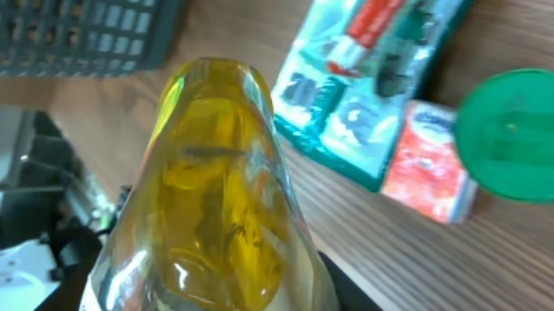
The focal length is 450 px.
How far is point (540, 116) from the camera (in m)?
0.21
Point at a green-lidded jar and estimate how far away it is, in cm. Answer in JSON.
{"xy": [545, 137], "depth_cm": 20.9}
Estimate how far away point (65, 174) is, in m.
2.73
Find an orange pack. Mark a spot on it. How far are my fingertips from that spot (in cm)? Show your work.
Where the fingertips would meet: pixel (210, 273), depth: about 9.5 cm
Orange pack: pixel (428, 183), depth: about 30.5 cm
Forward = object depth - fingertip depth = 30.5 - 9.5 = 21.0 cm
Right of the fingertips: about 14.9 cm
Down from the fingertips: about 1.6 cm
Straight-line distance = sqrt(forward^2 + right^2 + down^2) = sqrt(21.0^2 + 14.9^2 + 1.6^2) = 25.8 cm
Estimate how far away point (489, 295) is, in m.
0.29
